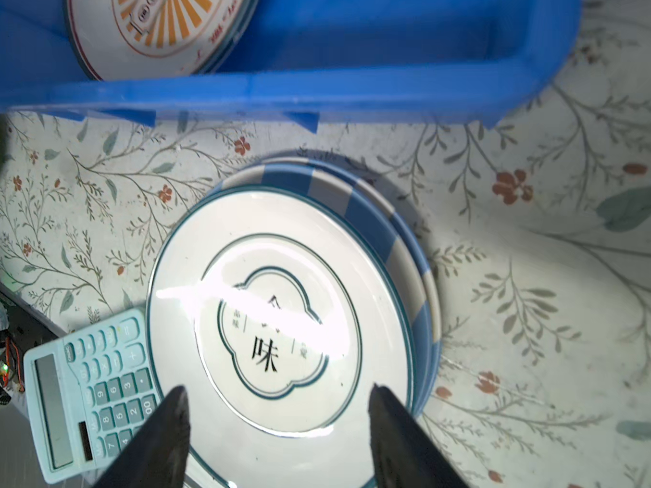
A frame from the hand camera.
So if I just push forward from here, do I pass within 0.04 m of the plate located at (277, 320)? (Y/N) N
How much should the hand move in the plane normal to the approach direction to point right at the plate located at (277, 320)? 0.1 cm to the left, then 7.6 cm down
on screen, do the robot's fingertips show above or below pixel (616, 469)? Above
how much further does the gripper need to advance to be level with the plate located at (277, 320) Approx. 11.5 cm
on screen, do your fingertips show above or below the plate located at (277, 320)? Below
